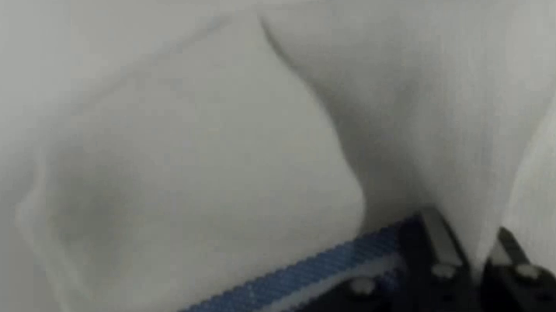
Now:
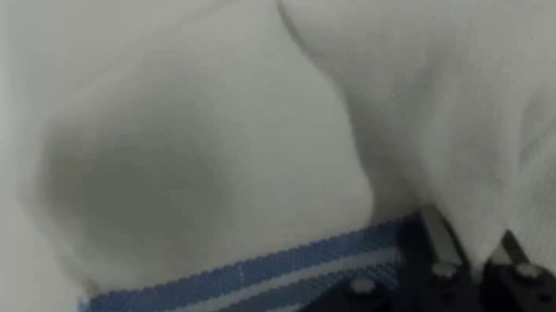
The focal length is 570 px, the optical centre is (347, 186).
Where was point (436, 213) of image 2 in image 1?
moved
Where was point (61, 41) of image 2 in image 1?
out of view
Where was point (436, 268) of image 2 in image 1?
on the gripper
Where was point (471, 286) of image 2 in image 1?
on the gripper
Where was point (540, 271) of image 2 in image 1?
on the gripper
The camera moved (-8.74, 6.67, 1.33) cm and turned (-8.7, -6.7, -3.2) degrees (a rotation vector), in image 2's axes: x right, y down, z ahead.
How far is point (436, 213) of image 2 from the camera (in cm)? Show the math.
Match in image 1: it moved, so can't triangulate
Depth by eye ~ 15.5 cm
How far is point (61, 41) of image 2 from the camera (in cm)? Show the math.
Match in image 1: out of view, so can't triangulate
Depth by eye ~ 14.6 cm
